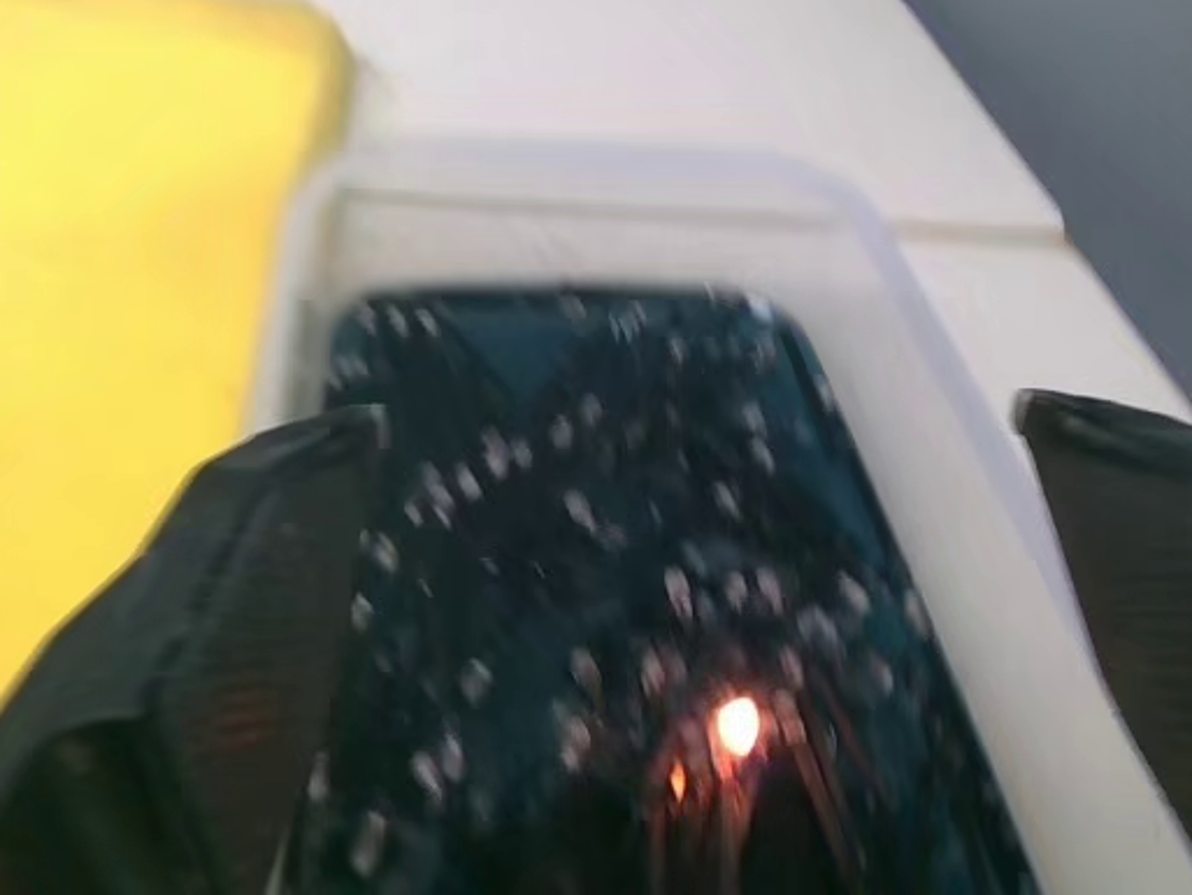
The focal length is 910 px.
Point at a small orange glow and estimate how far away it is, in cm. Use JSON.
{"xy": [737, 721], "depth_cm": 17.5}
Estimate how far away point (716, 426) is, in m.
0.23
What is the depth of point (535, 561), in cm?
18.9
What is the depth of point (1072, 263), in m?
0.36
